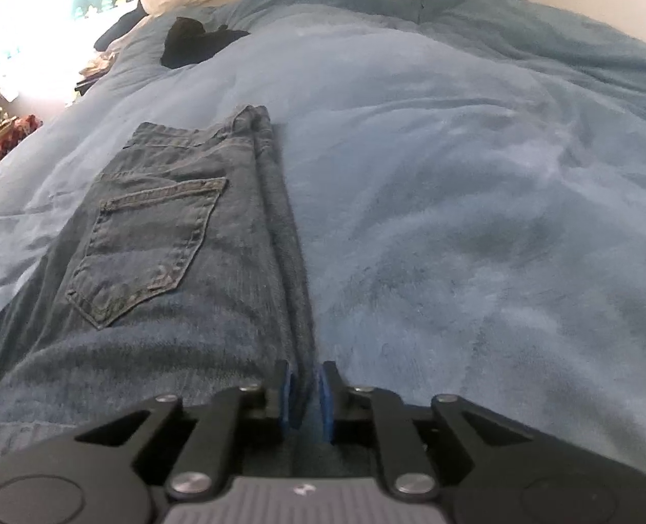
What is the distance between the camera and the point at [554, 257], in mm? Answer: 157 mm
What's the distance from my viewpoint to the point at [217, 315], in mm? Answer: 178 mm
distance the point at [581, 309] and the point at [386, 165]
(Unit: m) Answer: 0.139 m
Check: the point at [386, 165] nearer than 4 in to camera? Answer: no
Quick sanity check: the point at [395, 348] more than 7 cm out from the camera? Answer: yes
